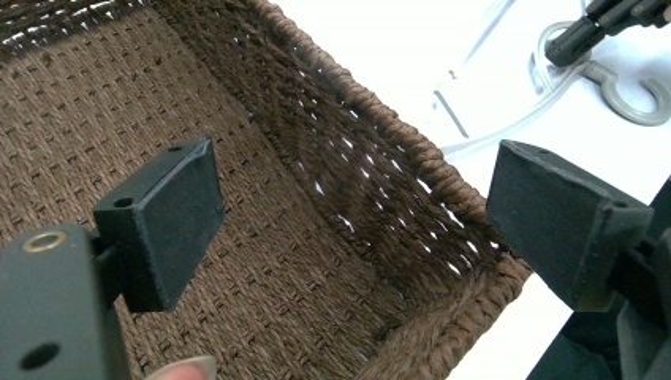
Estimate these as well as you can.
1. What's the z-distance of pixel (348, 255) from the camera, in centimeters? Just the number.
22.3
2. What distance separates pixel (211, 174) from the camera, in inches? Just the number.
3.7
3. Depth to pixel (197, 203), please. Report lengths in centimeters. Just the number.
8.7
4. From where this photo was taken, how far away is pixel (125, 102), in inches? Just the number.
10.5
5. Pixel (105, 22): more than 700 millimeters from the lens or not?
No
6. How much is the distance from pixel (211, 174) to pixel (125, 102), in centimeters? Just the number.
22.5
